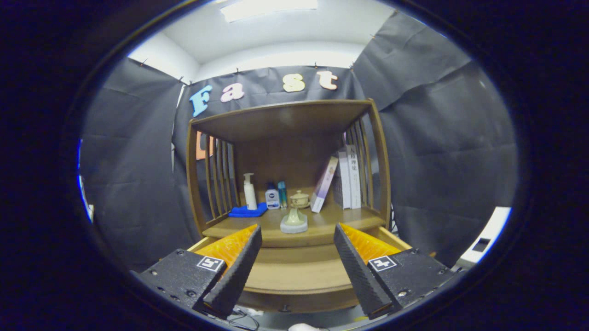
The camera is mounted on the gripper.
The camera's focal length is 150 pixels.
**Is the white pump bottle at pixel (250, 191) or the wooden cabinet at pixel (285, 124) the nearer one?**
That's the wooden cabinet.

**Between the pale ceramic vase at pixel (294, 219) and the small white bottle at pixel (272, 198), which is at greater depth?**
That would be the small white bottle.

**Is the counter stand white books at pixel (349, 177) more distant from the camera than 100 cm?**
no

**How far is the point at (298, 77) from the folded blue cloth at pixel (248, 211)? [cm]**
Around 138.6 cm.

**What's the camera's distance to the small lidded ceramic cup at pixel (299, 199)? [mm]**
636 mm from the camera.

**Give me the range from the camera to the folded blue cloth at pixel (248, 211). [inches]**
The camera is 22.0 in from the folded blue cloth at pixel (248, 211).

